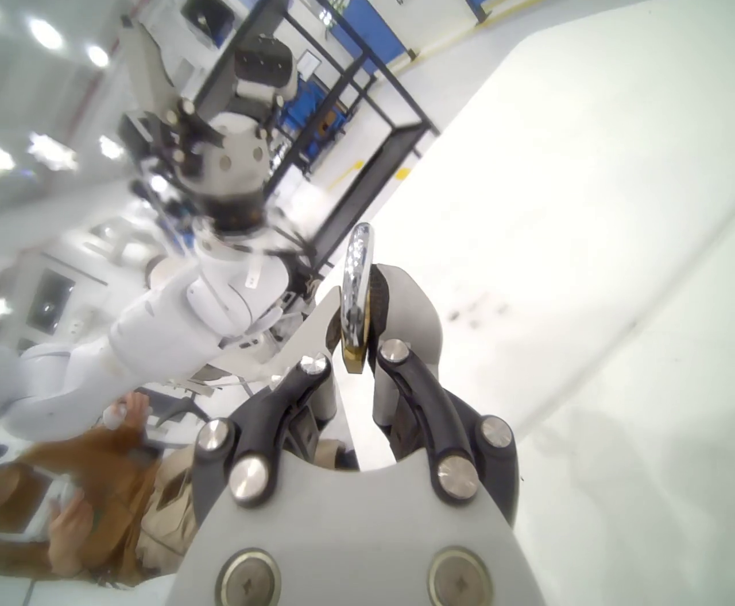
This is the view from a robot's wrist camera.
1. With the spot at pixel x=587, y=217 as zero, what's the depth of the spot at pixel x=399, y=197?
around 273 mm
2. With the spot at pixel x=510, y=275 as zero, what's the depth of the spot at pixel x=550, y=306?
around -39 mm
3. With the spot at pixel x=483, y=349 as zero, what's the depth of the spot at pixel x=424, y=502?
around -172 mm
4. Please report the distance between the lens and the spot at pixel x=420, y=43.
around 2918 mm
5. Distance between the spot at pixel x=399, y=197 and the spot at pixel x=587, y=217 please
around 316 mm
